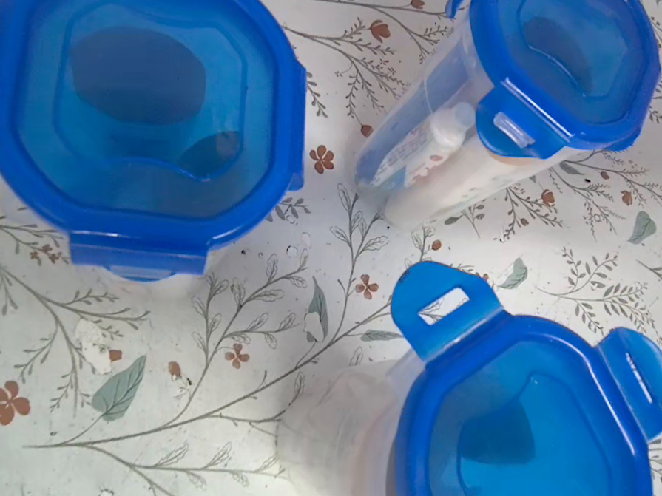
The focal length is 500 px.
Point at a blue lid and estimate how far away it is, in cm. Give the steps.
Pixel: (164, 178)
Opposite edges: (22, 199), (257, 0)
Span in pixels = sqrt((257 - 22)**2 + (199 - 0)**2) = 308 px
Physical span ~ 8.5 cm
Depth = focal length * physical span / span in pixels = 500 * 8.5 / 308 = 13.8 cm
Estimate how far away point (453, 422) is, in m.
0.133
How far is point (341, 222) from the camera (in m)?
0.299
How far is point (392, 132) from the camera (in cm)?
26.1
